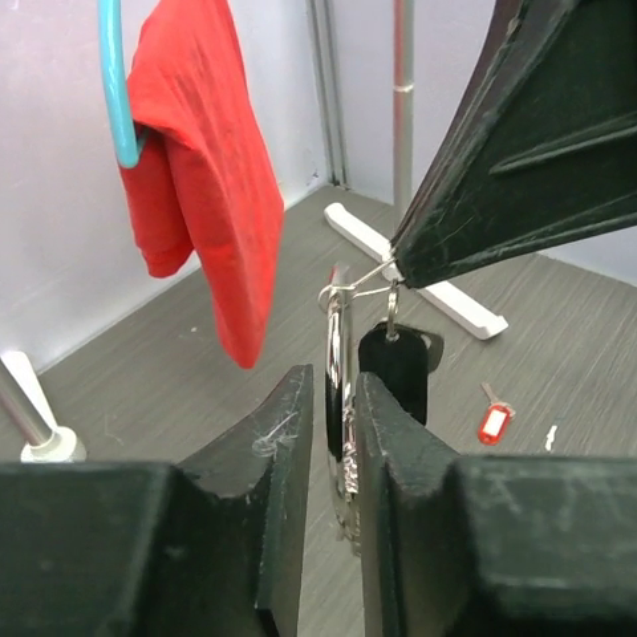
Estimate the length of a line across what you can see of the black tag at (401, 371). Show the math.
Physical span ≈ 2.1 cm
Opposite edges: (359, 361), (426, 377)
Apparent span = √((426 − 359)² + (377 − 361)²) = 69 px
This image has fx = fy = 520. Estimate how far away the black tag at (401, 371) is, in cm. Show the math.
Depth = focal length × physical span ÷ apparent span = 520 × 2.1 ÷ 69 = 15.8 cm
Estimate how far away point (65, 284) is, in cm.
68.0
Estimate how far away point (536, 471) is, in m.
0.034
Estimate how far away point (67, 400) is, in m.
0.625
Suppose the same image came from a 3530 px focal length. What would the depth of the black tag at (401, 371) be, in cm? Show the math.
Depth = focal length × physical span ÷ apparent span = 3530 × 2.1 ÷ 69 = 107.4 cm
